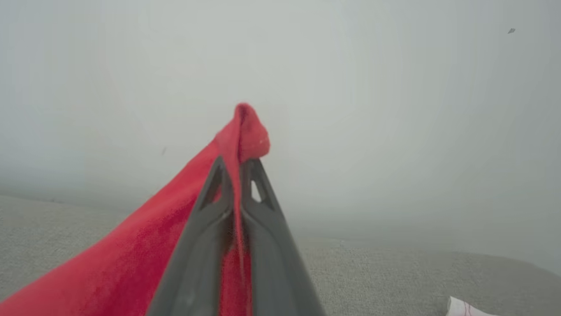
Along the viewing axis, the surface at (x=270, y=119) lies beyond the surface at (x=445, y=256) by 6.8 centimeters.
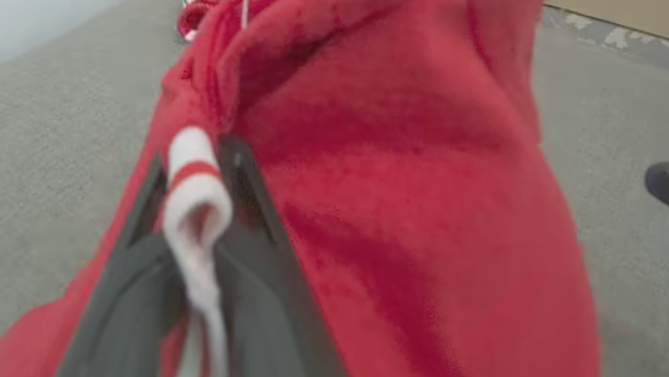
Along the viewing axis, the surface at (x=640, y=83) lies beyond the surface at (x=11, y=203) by 20.2 centimeters.
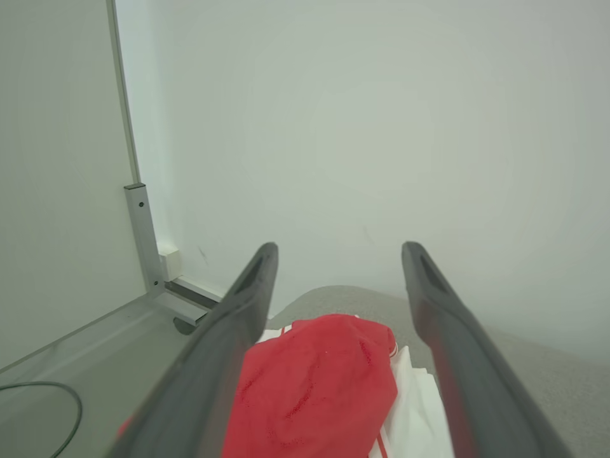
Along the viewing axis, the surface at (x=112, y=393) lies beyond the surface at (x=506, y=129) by 26.1 centimeters.
